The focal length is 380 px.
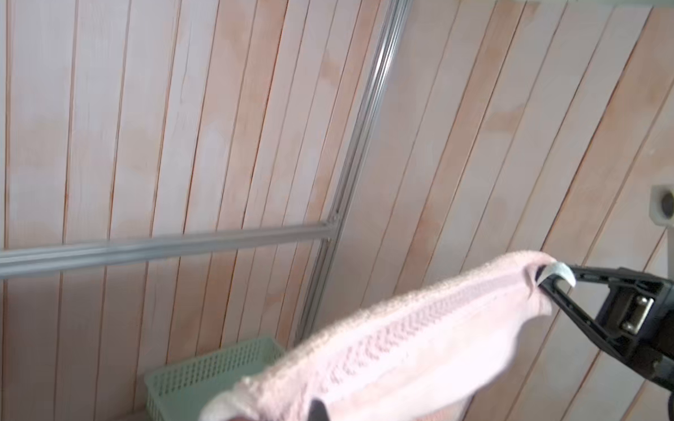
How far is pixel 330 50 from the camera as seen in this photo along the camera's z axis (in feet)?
2.698

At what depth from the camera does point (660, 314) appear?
0.304m

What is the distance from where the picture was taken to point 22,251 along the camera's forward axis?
1.687 feet

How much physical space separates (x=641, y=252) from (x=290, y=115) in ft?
2.151

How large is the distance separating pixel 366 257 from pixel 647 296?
708mm

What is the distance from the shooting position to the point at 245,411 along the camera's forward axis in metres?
0.082

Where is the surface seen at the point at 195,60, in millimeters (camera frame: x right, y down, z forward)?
(-243, -237, 620)

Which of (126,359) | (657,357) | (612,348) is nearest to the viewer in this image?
(657,357)

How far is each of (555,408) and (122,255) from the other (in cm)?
82.1

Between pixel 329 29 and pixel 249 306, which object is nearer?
pixel 329 29

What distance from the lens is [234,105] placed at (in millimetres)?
706

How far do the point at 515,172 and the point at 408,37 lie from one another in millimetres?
371

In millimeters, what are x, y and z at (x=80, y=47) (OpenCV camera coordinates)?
(-359, -213, 491)

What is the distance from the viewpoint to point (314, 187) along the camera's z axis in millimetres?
948

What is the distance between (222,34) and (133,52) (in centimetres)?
15.8

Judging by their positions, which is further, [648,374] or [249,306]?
[249,306]

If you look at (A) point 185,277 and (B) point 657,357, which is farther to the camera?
(A) point 185,277

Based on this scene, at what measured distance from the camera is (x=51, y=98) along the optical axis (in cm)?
48.5

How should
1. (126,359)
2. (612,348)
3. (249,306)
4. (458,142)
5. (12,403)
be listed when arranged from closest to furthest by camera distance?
1. (612,348)
2. (12,403)
3. (126,359)
4. (458,142)
5. (249,306)

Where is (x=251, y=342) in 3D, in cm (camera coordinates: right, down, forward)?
(-22.8, 32.0, 97.3)

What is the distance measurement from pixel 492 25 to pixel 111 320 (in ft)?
2.976

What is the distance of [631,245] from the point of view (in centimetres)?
67.5

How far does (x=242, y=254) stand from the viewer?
858 millimetres
